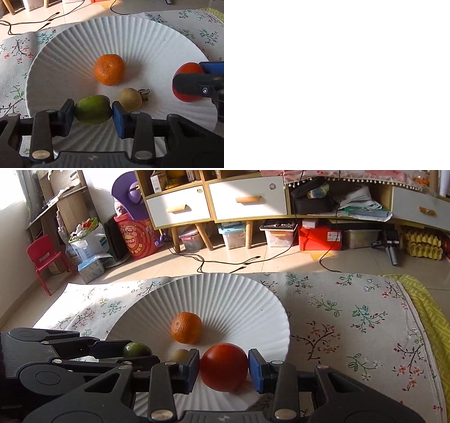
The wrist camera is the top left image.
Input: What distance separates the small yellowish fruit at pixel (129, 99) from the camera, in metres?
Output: I'd say 0.171 m.
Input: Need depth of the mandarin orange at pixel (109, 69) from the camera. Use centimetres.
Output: Roughly 19.0 cm.
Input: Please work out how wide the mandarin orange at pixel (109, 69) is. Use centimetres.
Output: Something like 3.6 cm.
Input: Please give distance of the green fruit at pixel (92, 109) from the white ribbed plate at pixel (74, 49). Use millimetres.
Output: Looks like 103 mm.
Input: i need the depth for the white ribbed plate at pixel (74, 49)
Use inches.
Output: Depth: 8.7 in.
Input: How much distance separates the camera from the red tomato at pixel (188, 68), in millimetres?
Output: About 147 mm.
